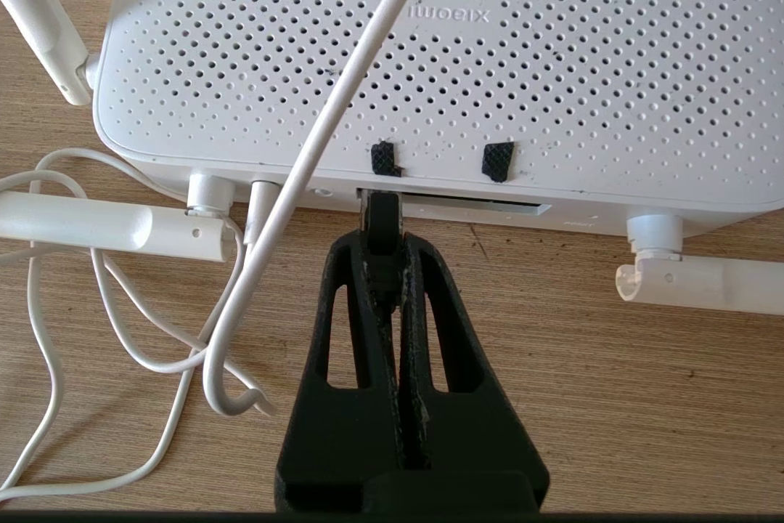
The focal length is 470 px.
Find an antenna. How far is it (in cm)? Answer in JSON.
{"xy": [65, 55], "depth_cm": 15.5}
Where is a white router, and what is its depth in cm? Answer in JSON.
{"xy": [584, 115], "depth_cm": 14.2}
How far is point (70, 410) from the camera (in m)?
0.18
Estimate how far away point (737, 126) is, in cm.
14.1
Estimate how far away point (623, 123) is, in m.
0.14
